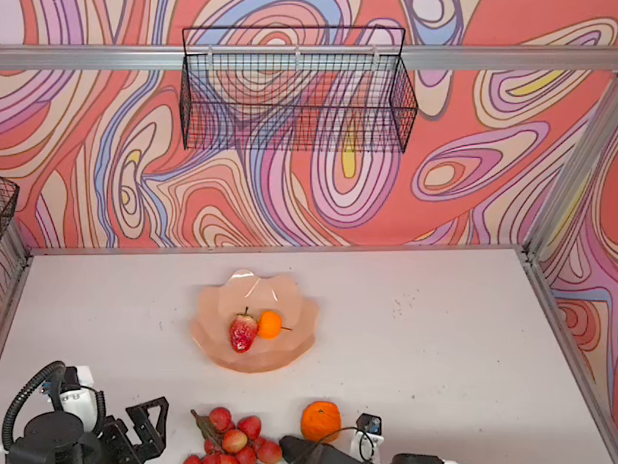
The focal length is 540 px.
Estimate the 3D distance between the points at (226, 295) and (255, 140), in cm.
32.0
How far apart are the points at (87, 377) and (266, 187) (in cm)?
64.8
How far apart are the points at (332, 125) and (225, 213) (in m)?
0.30
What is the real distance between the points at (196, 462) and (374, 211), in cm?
67.8
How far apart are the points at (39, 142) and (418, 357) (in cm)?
86.0
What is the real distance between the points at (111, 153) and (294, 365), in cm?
56.4
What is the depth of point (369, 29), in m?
0.92
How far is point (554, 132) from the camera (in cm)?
106.9
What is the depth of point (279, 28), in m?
0.92
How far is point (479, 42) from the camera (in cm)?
93.7
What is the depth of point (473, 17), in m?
0.91
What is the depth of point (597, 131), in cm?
103.0
